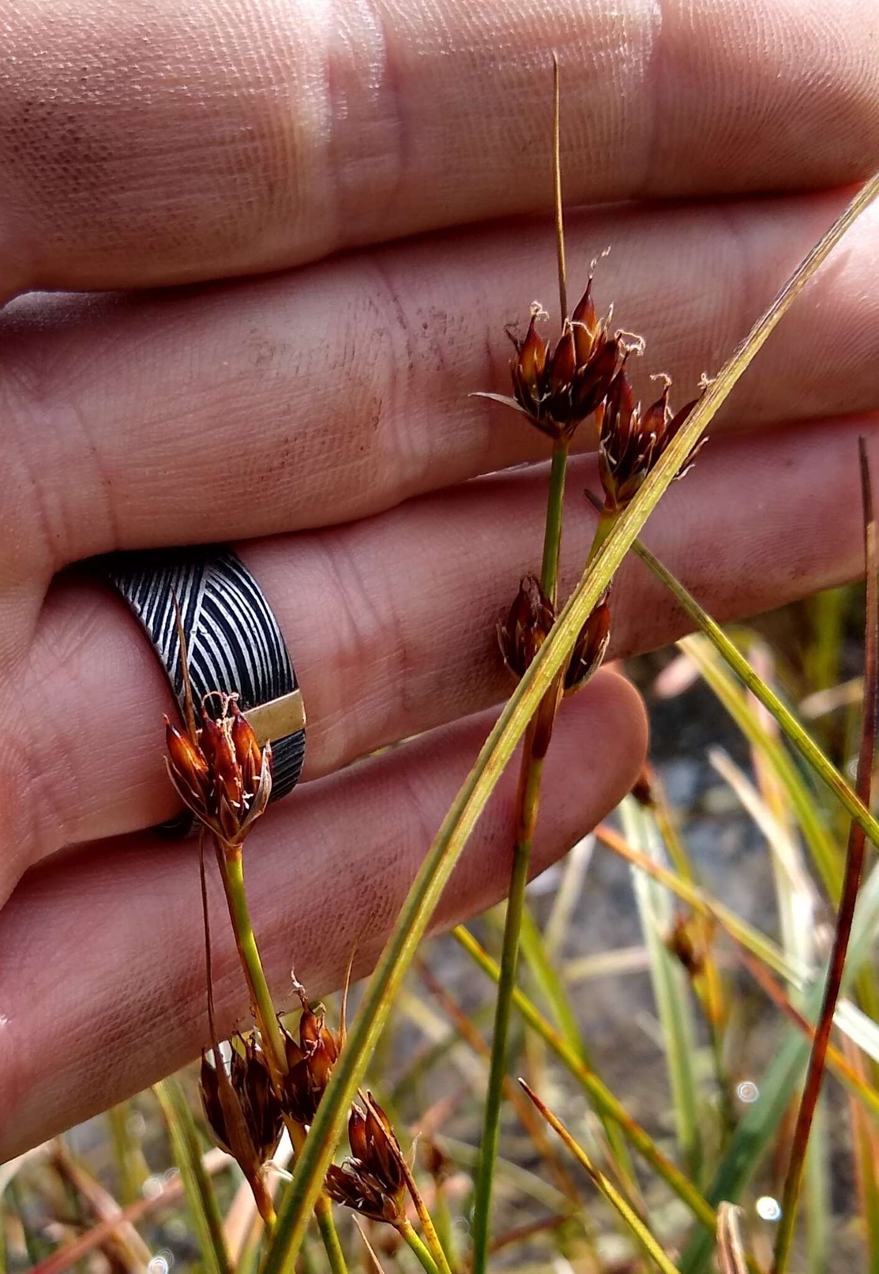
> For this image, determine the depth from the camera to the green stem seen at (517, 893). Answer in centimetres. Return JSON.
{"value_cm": 12.9}
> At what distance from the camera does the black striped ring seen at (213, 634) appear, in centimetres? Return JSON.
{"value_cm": 15.0}
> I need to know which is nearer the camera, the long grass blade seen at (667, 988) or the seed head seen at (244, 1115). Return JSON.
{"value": "seed head"}
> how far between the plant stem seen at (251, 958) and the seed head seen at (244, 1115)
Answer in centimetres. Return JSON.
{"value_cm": 1.2}
